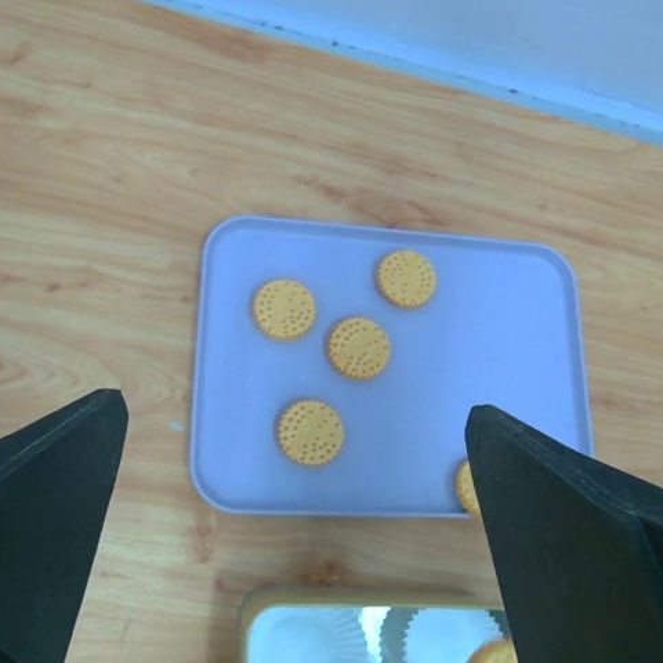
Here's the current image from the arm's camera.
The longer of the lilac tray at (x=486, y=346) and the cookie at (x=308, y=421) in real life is the lilac tray.
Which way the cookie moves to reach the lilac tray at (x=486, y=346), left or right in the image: right.
